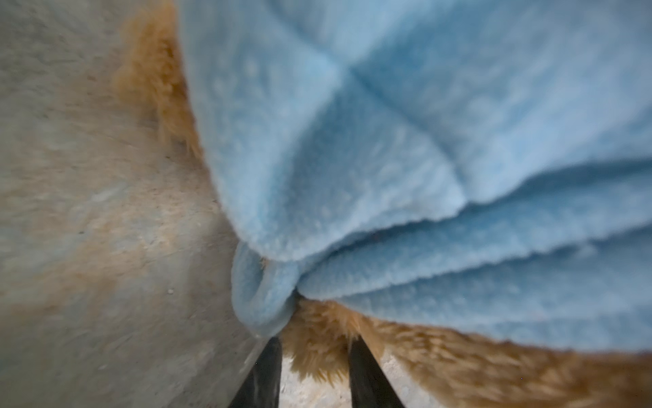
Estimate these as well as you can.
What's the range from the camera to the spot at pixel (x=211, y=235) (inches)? about 4.1 inches
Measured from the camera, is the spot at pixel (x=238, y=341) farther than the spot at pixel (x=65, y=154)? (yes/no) yes
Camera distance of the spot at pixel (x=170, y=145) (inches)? about 3.9 inches
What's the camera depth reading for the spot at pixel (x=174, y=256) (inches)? about 3.7 inches
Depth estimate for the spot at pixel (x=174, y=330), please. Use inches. about 3.6 inches
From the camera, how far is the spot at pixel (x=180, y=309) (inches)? about 3.7 inches
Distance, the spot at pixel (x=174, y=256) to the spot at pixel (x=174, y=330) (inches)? about 1.1 inches
